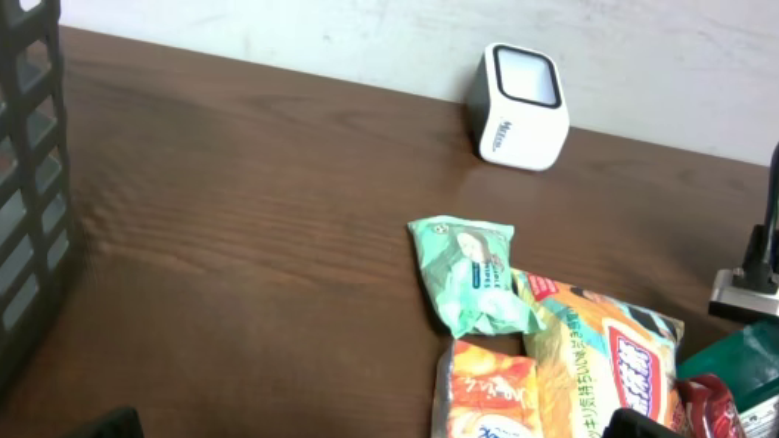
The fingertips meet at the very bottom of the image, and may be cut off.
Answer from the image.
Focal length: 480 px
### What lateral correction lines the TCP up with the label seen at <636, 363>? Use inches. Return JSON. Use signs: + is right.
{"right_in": 6.2}

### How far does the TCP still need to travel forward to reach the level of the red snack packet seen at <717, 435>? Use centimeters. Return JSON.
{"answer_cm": 12.3}

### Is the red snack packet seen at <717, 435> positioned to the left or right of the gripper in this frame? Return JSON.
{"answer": "right"}

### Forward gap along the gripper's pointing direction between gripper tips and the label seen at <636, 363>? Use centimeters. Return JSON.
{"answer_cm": 15.6}

